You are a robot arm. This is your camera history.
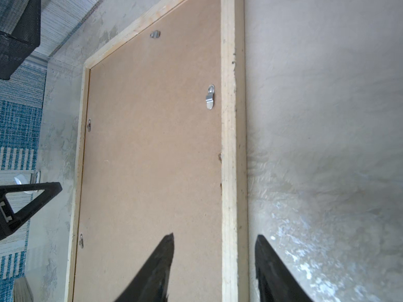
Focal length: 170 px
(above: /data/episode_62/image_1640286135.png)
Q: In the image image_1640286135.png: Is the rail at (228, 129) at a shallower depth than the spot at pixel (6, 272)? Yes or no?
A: yes
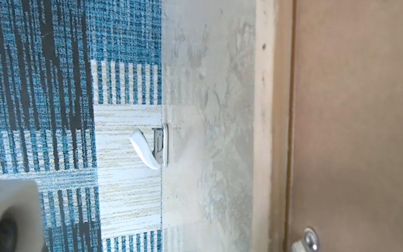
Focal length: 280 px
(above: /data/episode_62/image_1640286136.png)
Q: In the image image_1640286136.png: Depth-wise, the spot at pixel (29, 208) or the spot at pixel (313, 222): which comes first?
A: the spot at pixel (313, 222)
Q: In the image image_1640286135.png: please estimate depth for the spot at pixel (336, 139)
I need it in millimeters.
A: 114 mm
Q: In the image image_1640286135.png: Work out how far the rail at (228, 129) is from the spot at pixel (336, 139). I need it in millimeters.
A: 84 mm
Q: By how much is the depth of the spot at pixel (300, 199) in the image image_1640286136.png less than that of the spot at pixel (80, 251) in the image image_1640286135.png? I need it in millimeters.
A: 251 mm
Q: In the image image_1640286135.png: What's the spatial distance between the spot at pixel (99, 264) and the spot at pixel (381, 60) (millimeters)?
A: 405 mm
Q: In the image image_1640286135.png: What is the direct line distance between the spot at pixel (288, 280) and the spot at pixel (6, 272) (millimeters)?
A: 913 mm
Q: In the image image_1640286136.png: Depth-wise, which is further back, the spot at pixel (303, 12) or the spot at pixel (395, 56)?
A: the spot at pixel (303, 12)
